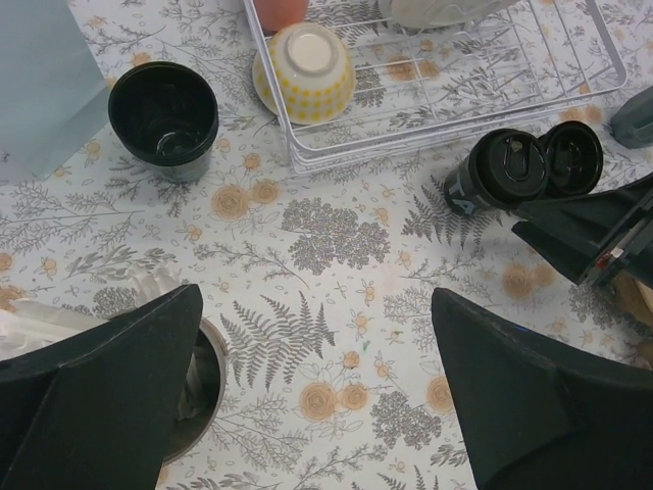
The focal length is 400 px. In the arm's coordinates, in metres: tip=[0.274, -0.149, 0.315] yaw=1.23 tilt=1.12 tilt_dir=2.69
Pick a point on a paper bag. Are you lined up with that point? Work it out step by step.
Paper bag: at (53, 86)
Where the gripper would land, going straight down: (251, 326)
Error right in the picture: about -0.186 m
Error up in the picture: about 0.194 m
Picture right, in the arm's axes = (cos(yaw), sin(yaw)) = (cos(1.23), sin(1.23)) = (0.334, 0.942)
Picture up, in the arm's axes = (-sin(yaw), cos(yaw)) = (-0.942, 0.334)
Move = error right * picture right + error up * picture up = -0.186 * (0.334, 0.942) + 0.194 * (-0.942, 0.334) = (-0.245, -0.110) m
New position = tip + move = (0.274, -0.149) + (-0.245, -0.110) = (0.029, -0.259) m
Distance to move = sqrt((-0.245)^2 + (-0.110)^2) = 0.269 m
Lined up (within 0.02 m)? 0.269 >= 0.02, so no
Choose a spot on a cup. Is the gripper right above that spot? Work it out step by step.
Cup: at (161, 104)
Where the gripper would land, going straight down: (251, 326)
Error right in the picture: about -0.102 m
Error up in the picture: about 0.207 m
Picture right, in the arm's axes = (cos(yaw), sin(yaw)) = (cos(1.23), sin(1.23)) = (0.334, 0.942)
Picture up, in the arm's axes = (-sin(yaw), cos(yaw)) = (-0.942, 0.334)
Move = error right * picture right + error up * picture up = -0.102 * (0.334, 0.942) + 0.207 * (-0.942, 0.334) = (-0.229, -0.027) m
New position = tip + move = (0.274, -0.149) + (-0.229, -0.027) = (0.045, -0.176) m
Distance to move = sqrt((-0.229)^2 + (-0.027)^2) = 0.231 m
Lined up (within 0.02 m)? 0.231 >= 0.02, so no
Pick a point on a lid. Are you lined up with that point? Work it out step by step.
Lid: at (511, 165)
Where the gripper would land, going straight down: (251, 326)
Error right in the picture: about 0.246 m
Error up in the picture: about 0.161 m
Picture right, in the arm's axes = (cos(yaw), sin(yaw)) = (cos(1.23), sin(1.23)) = (0.334, 0.942)
Picture up, in the arm's axes = (-sin(yaw), cos(yaw)) = (-0.942, 0.334)
Move = error right * picture right + error up * picture up = 0.246 * (0.334, 0.942) + 0.161 * (-0.942, 0.334) = (-0.069, 0.286) m
New position = tip + move = (0.274, -0.149) + (-0.069, 0.286) = (0.205, 0.137) m
Distance to move = sqrt((-0.069)^2 + 0.286^2) = 0.294 m
Lined up (within 0.02 m)? 0.294 >= 0.02, so no
